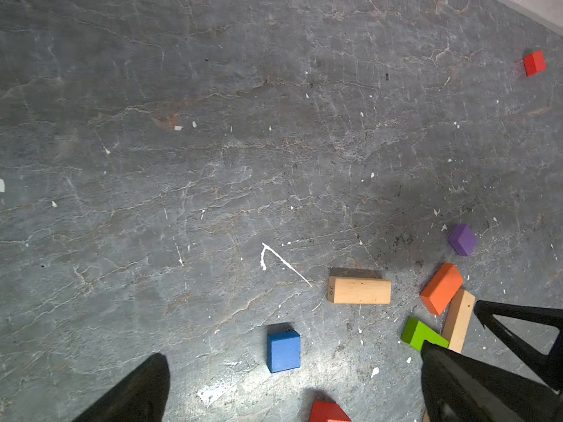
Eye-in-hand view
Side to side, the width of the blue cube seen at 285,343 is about 32 mm.
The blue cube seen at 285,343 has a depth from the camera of 250 mm.
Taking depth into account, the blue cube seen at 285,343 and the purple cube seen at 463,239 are 269 mm apart.
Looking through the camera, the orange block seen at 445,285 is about 334 mm away.
